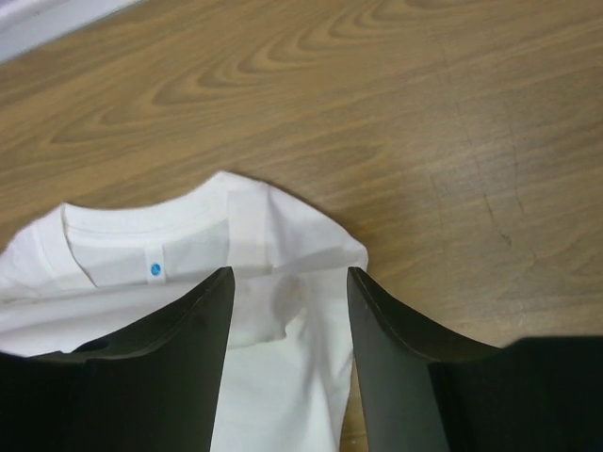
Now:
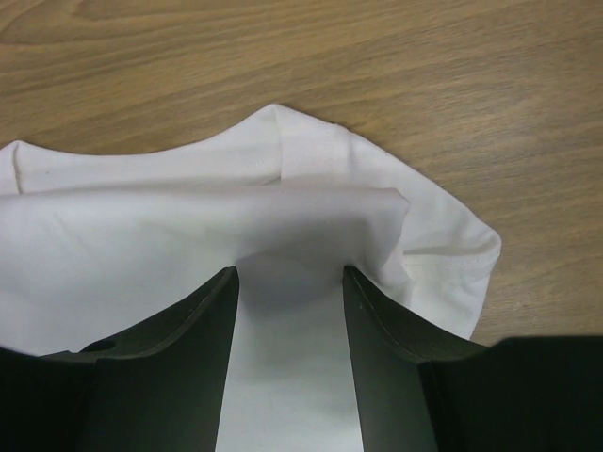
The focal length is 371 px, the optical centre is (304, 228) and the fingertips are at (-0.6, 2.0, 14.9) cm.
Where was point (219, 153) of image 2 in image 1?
[190, 204]
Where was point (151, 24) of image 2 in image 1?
[145, 124]
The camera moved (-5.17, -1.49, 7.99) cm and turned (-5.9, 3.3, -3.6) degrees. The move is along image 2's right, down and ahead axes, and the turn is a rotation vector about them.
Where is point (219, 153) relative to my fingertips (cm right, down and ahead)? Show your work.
Same point in image 1: (190, 204)
Lens distortion: small
With the camera's turn undone = (190, 204) rotated by (5.9, -3.3, 3.6) degrees = (167, 156)
Disparity in x = 167 - 219 = -52 px
Pixels from centre = 167 - 304 = -137 px
Depth = (focal length * move right - pixels from centre * move ahead) / disparity = (371 * (-5.17) - (-137) * 7.99) / (-52) = (-1918.07 - (-1094.63)) / (-52) = -823.44 / (-52) = 15.8 cm
Right of the camera = (x - centre x) * depth / focal length = (219 - 304) * 15.8 / 371 = -3.6 cm
Down from the camera = (y - centre y) * depth / focal length = (153 - 228) * 15.8 / 371 = -3.2 cm
Offset = (right, down, depth) - fingertips = (-3.6, -3.2, 15.8) - (-0.6, 2.0, 14.9) = (-3.0, -5.2, 0.9) cm
Is that point where the fingertips would close? no
